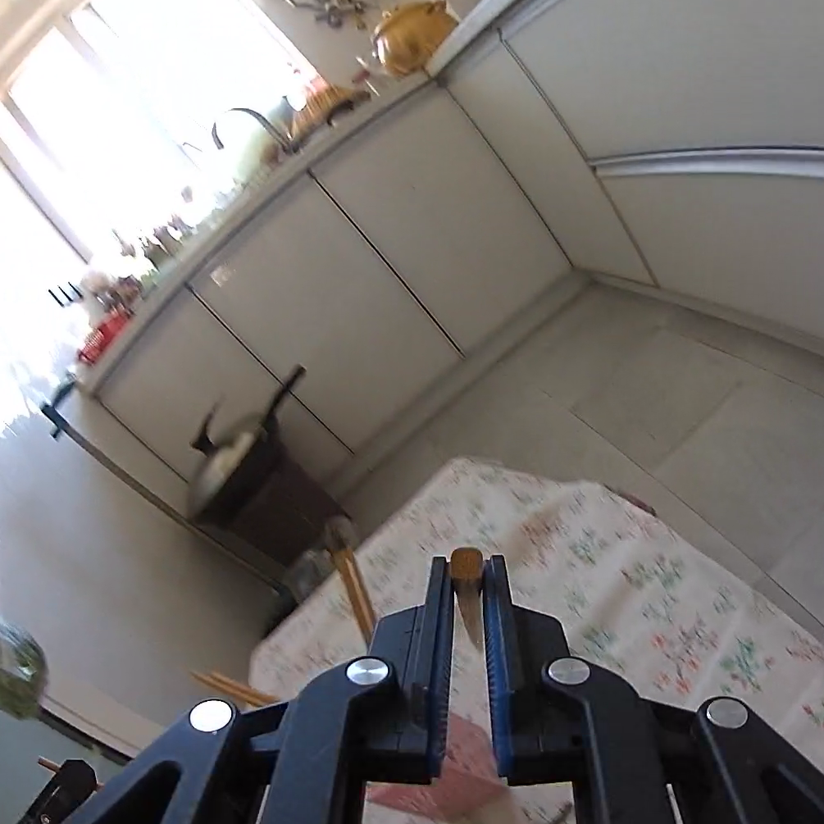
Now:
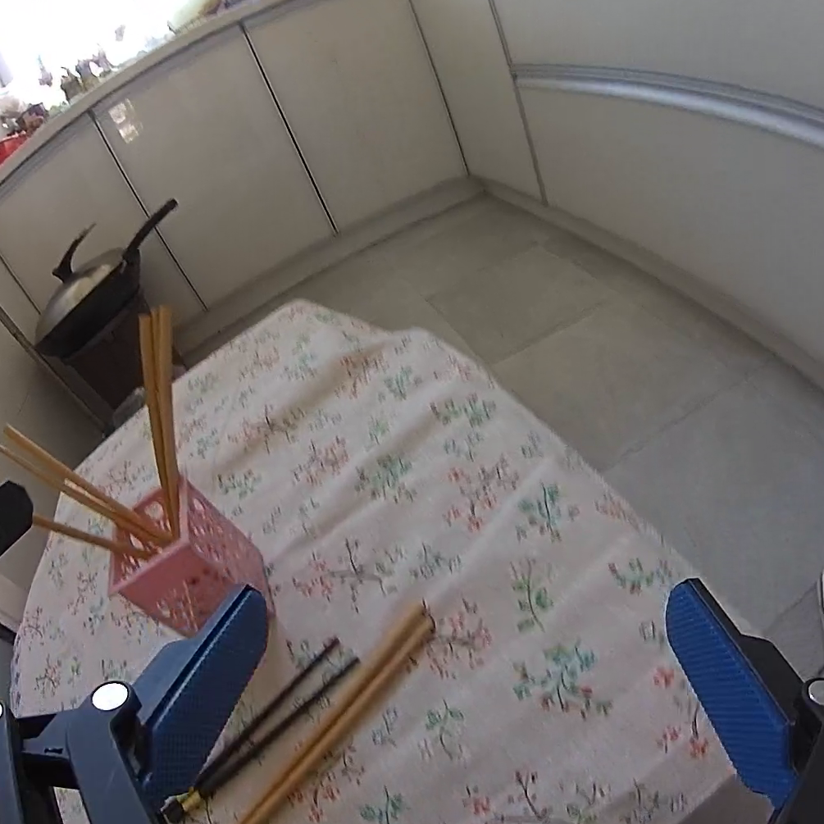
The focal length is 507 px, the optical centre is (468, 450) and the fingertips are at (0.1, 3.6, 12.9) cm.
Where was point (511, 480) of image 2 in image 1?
[710, 639]
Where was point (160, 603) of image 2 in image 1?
[402, 798]
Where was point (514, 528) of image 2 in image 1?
[719, 686]
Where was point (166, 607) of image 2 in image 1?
[407, 800]
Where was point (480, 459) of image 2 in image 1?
[679, 621]
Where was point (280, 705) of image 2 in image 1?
out of view
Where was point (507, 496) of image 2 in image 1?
[709, 655]
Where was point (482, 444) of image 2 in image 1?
[678, 606]
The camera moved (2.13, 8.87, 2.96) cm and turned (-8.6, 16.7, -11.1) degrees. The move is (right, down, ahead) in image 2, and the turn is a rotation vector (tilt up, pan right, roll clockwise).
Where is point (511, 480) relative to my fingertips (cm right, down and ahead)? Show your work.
Same point in image 1: (710, 639)
Lens distortion: too large to triangulate
Estimated depth ≈ 35.2 cm
Right of the camera = (x - centre x) × depth / focal length = (511 - 468) × 35.2 / 507 = 3.0 cm
Down from the camera = (y - centre y) × depth / focal length = (480 - 450) × 35.2 / 507 = 2.1 cm
From the fingertips = (right, down, depth) - fingertips = (3.0, 2.1, 35.2) - (0.1, 3.6, 12.9) = (2.9, -1.5, 22.3) cm
Between the fingers? no
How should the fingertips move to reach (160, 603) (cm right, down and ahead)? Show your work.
Same point in image 1: (402, 798)
Lens distortion: too large to triangulate
Estimated depth ≈ 27.7 cm
Right of the camera ≈ -20.3 cm
Down from the camera ≈ 10.0 cm
From the fingertips = (right, down, depth) - fingertips = (-20.3, 10.0, 27.7) - (0.1, 3.6, 12.9) = (-20.4, 6.4, 14.8) cm
Between the fingers? no
